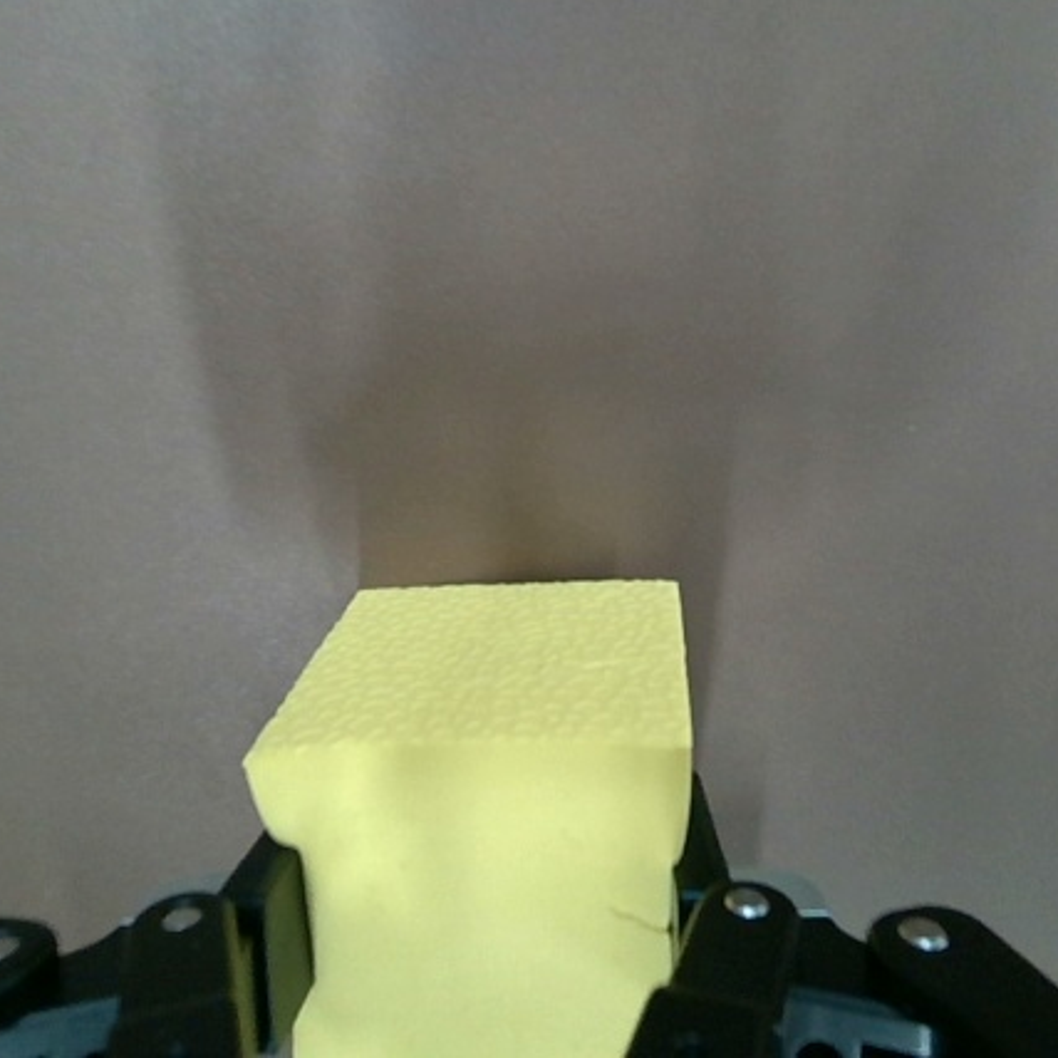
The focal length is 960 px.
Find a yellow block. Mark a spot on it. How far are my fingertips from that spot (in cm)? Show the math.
Where the fingertips would meet: at (497, 816), depth ~ 16.4 cm
Yellow block: at (474, 761), depth ~ 12.0 cm
Ahead = object depth - fingertip depth = 12.0 - 16.4 = -4.4 cm
Right of the fingertips ~ 0.0 cm
Down from the fingertips ~ -2.3 cm
Total distance = sqrt(ahead**2 + right**2 + down**2) = sqrt((-4.4)**2 + 0.0**2 + (-2.3)**2) = 5.0 cm
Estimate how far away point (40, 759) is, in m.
0.19
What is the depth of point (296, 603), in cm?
18.2
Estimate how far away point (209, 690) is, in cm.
18.6
